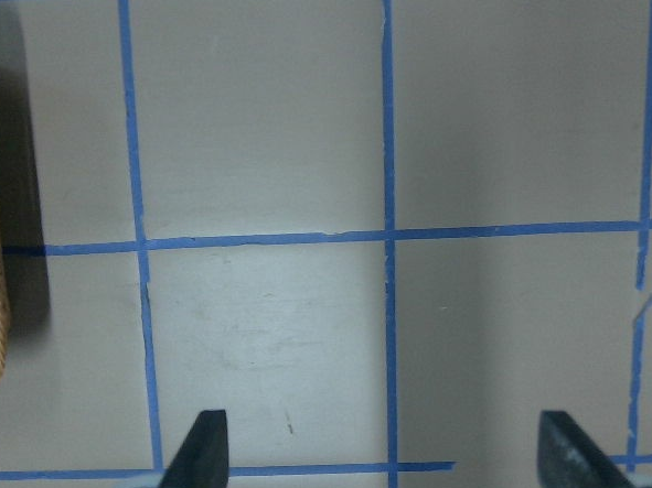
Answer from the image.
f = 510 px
depth of pixel 528,194
Use mm. No need to be exact. Digits only.
=> 478
What distance separates pixel 559,331 from the camera? Use mm. No need to be exact. Digits only.
=> 495
Not the pixel distance, the real one: how far is pixel 528,194 from pixel 568,67? Use mm. No need to be exact. Digits only.
=> 120
